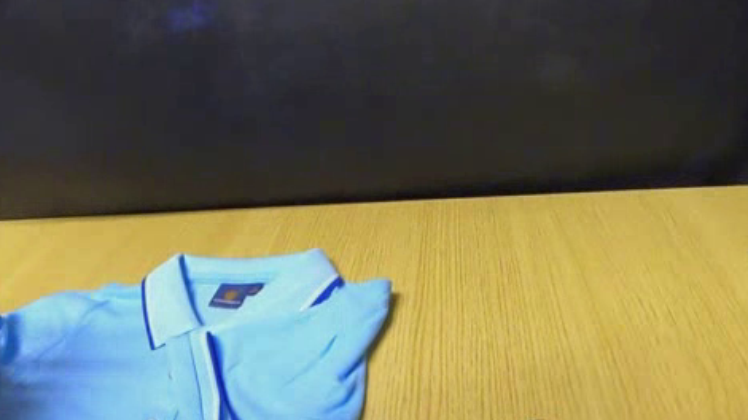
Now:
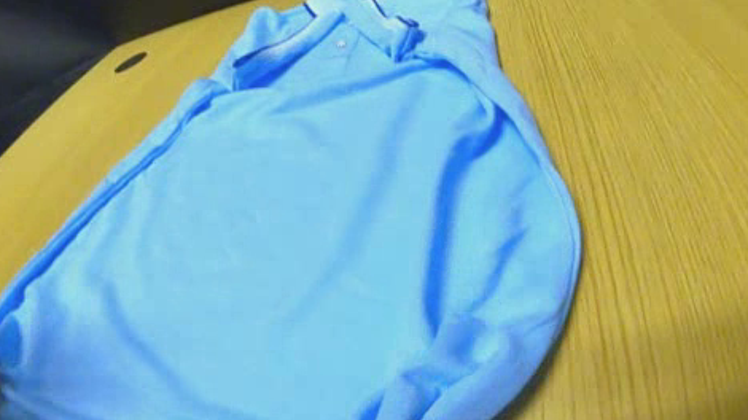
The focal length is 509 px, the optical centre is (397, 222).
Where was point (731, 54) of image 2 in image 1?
out of view
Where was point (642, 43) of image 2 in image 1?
out of view
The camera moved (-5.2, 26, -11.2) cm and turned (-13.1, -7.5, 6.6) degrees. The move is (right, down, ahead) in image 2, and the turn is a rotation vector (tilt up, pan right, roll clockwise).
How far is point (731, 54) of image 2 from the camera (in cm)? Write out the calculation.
Same point in image 1: out of view, so can't triangulate
Depth ≈ 29.0 cm
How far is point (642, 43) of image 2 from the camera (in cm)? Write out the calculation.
Same point in image 1: out of view, so can't triangulate
Depth ≈ 32.4 cm
